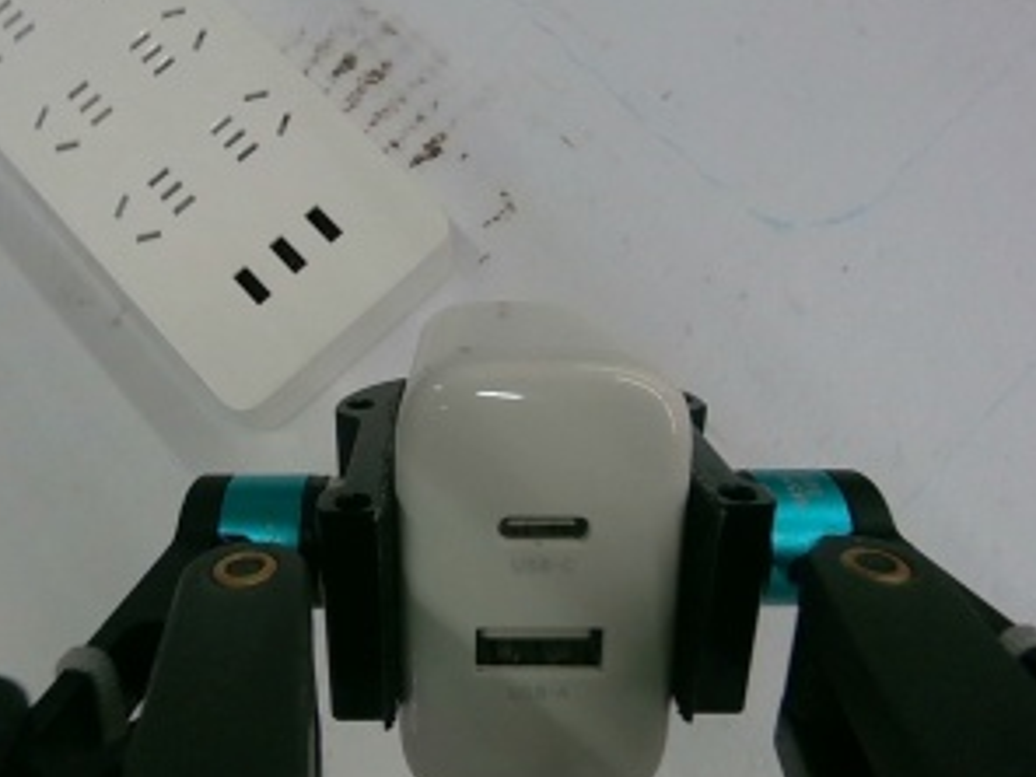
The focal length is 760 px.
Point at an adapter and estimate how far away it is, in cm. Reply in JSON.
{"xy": [544, 428], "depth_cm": 7.6}
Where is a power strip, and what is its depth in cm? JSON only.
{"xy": [250, 222], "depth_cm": 22.7}
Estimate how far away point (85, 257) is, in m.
0.258
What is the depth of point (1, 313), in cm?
25.4
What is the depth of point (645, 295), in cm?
24.9
